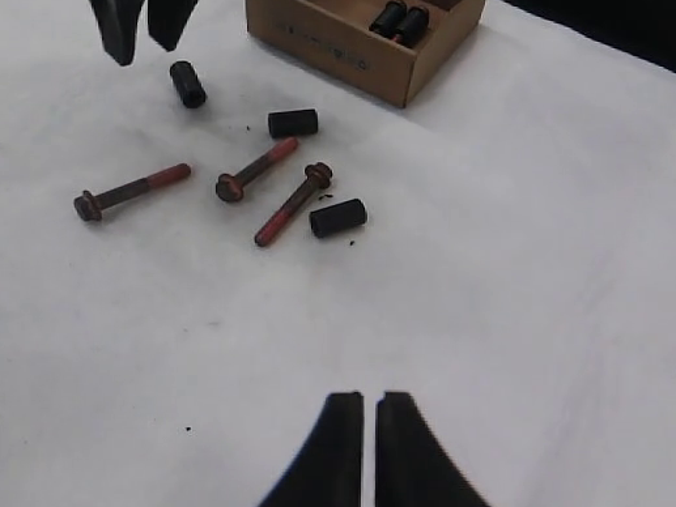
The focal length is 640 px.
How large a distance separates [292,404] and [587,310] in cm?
19.7

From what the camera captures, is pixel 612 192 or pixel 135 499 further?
pixel 612 192

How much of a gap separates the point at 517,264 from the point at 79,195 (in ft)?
0.961

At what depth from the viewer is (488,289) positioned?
1.335 feet

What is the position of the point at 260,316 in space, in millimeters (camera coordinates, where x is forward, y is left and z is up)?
(384, 46, -38)

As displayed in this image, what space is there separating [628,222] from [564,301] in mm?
93

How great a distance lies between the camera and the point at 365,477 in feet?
0.341

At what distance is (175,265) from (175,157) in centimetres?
9.3

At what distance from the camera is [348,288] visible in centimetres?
40.0

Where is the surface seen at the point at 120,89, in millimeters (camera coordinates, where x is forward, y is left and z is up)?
(488, 163, 124)

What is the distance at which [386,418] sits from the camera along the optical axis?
0.334 ft

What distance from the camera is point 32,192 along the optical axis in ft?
1.398

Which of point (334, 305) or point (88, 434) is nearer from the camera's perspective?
point (88, 434)

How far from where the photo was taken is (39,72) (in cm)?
49.2

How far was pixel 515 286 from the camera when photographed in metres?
0.410

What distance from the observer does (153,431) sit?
340mm

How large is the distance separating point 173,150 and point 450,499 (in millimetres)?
413

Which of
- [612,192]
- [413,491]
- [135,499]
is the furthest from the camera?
[612,192]

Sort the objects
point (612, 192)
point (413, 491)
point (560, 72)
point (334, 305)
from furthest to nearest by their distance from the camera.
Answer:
point (560, 72) > point (612, 192) > point (334, 305) > point (413, 491)

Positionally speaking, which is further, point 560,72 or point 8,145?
point 560,72

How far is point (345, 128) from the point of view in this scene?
48.4 cm

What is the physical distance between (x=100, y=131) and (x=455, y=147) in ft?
0.853

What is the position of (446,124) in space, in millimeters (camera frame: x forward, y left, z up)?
(496, -86, 102)
